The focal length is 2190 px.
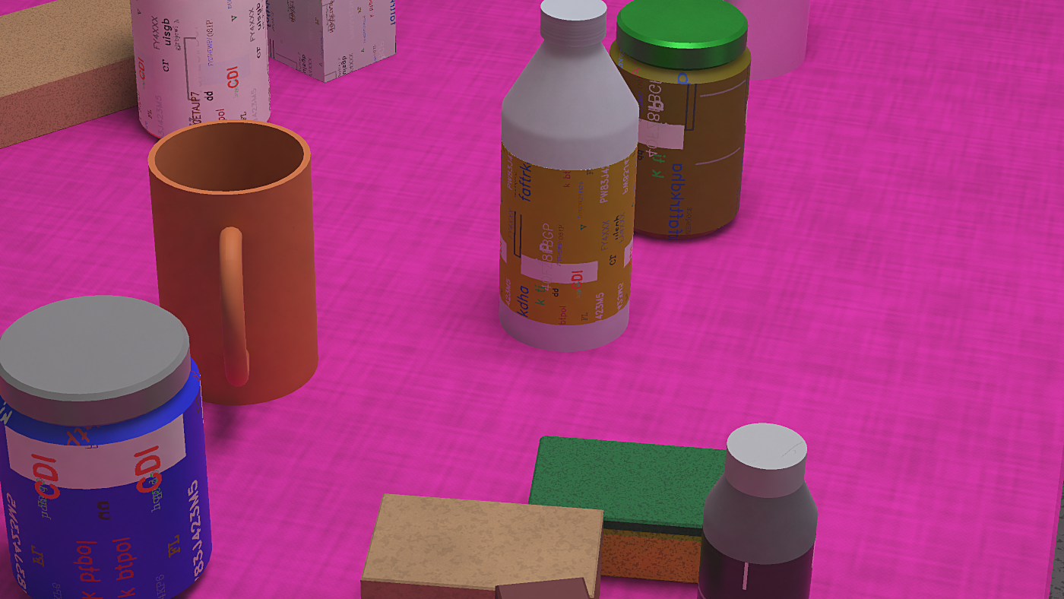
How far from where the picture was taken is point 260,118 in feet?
4.04

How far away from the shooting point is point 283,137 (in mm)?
1002

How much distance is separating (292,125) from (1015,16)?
1.562 ft

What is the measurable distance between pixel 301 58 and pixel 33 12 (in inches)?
6.31

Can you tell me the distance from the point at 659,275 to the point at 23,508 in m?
0.38

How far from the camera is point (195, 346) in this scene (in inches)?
39.09

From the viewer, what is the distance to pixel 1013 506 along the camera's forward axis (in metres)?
0.95

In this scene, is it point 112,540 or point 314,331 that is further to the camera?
point 314,331

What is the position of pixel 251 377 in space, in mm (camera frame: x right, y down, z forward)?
(-128, 36, 999)

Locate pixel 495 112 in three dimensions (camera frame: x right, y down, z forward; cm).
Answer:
(-2.1, -10.8, 126.6)

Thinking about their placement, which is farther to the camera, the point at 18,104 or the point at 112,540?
the point at 18,104

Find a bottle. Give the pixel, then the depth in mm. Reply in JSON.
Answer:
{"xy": [568, 188], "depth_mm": 1003}

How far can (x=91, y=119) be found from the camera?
1247 millimetres

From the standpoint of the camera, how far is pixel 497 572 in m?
0.84

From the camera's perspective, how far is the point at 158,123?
1217 mm

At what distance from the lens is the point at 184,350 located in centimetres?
84.8

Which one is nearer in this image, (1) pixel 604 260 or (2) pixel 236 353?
(2) pixel 236 353
